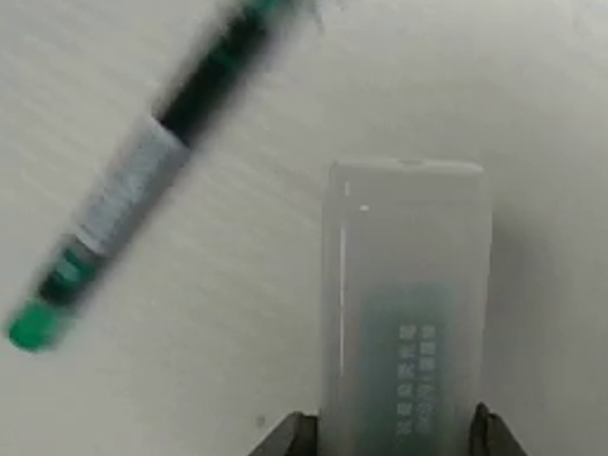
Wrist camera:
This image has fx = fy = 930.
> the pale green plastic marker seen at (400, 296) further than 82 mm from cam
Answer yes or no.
yes
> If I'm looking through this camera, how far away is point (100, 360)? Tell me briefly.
Around 201 mm.
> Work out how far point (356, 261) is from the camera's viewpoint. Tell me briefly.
130 mm, roughly.
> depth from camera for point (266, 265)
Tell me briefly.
Depth: 188 mm.
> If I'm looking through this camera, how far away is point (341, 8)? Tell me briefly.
174 mm or so.
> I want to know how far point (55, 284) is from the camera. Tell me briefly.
Looks like 197 mm.
